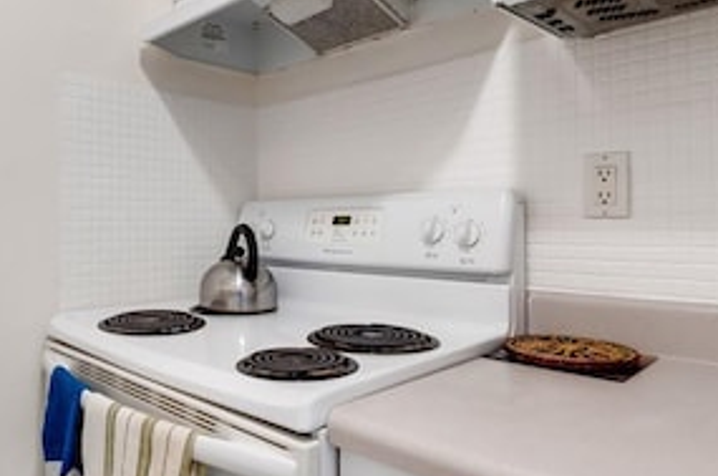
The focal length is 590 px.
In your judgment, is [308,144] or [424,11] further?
[308,144]

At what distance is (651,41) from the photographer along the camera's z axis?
125cm

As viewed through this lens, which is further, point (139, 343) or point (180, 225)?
point (180, 225)

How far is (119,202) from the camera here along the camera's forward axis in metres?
1.45

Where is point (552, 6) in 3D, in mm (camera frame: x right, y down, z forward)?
(305, -397, 1087)

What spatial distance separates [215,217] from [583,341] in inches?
38.9

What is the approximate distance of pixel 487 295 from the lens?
132 centimetres

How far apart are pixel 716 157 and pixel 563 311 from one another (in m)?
0.38

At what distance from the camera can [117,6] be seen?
1.42 m

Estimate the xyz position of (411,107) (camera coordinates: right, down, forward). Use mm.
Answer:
(107, -331, 1525)

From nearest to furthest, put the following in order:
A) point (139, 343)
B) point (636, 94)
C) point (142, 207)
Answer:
1. point (139, 343)
2. point (636, 94)
3. point (142, 207)

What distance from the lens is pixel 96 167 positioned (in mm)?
1391

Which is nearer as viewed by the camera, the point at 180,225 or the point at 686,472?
the point at 686,472

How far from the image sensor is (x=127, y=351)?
3.31ft

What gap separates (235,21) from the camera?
62.8 inches

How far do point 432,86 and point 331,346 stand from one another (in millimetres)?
700

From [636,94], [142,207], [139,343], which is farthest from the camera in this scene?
[142,207]

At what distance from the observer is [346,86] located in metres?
1.65

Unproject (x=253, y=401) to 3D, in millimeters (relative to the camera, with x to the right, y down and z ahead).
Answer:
(-152, 217, 801)

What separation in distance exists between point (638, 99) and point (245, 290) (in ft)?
2.95

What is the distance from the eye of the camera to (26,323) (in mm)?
1251

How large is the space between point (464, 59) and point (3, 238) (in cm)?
114

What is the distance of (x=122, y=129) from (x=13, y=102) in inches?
11.7
